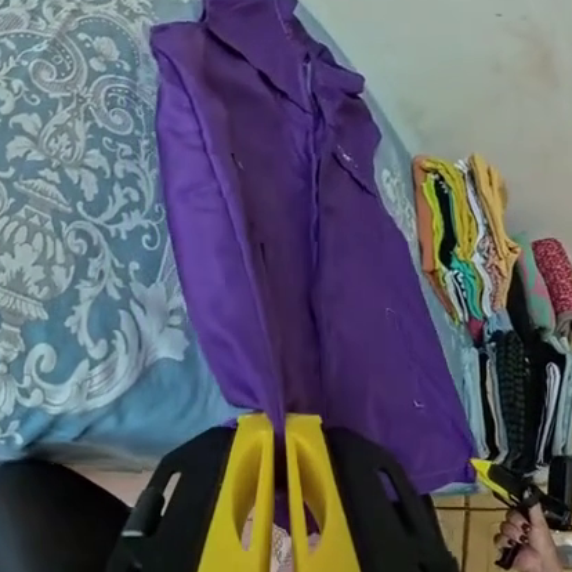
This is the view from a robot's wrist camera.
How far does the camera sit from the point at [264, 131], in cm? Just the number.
53.7
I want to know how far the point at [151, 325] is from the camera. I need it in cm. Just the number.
30.9
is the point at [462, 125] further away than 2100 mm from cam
No
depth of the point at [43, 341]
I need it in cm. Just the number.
23.2
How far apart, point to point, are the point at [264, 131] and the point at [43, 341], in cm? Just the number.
41.1
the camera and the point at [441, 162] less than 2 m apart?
Yes
